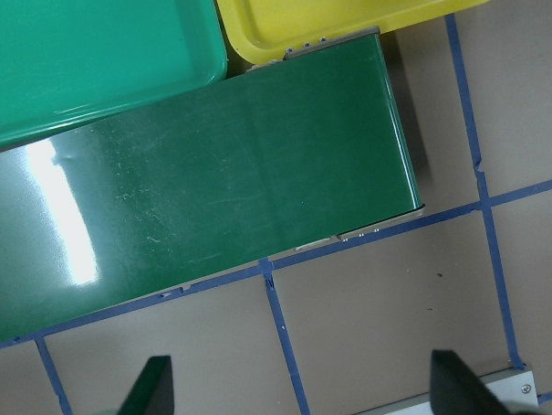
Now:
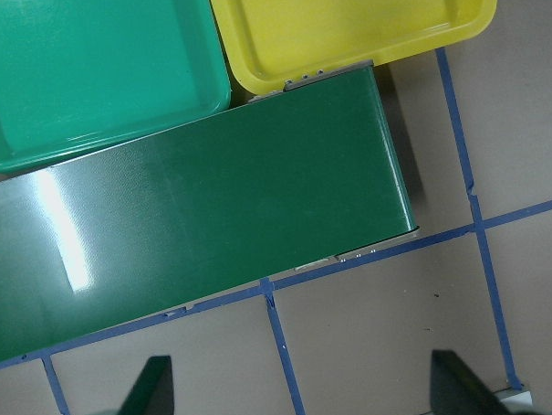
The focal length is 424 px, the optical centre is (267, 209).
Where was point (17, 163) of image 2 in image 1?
[2, 138]
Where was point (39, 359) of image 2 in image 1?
[33, 341]
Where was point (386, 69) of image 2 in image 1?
[392, 36]
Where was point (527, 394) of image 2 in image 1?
[529, 374]
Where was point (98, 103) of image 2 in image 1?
[87, 74]
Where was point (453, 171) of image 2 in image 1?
[461, 146]
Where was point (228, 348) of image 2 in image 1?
[226, 329]
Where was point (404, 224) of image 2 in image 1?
[409, 202]
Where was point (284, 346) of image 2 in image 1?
[283, 327]
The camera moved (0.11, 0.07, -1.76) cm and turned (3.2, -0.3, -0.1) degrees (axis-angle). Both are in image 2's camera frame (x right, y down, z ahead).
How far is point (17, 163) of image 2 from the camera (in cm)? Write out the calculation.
Same point in image 1: (2, 138)
Lens distortion: small
Corrected for the turn = (2, 138) rotated by (-3.2, 0.3, 0.1) degrees = (7, 162)
Parallax in x = 7 - 17 = -10 px
Pixels from centre = 7 - 267 = -260 px
Depth = (focal length × move right - pixels from centre × move ahead) / parallax = (424 × 0.11 - (-260) × (-1.76)) / (-10) = (46.64 - 457.6) / (-10) = -410.96 / (-10) = 41.1 cm
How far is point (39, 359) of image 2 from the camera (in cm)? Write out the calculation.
Same point in image 1: (33, 341)
Lens distortion: small
Corrected for the turn = (33, 341) rotated by (-3.2, 0.3, 0.1) degrees = (31, 367)
Parallax in x = 31 - 39 = -8 px, too small to triangulate
Estimated depth ≈ 44.8 cm
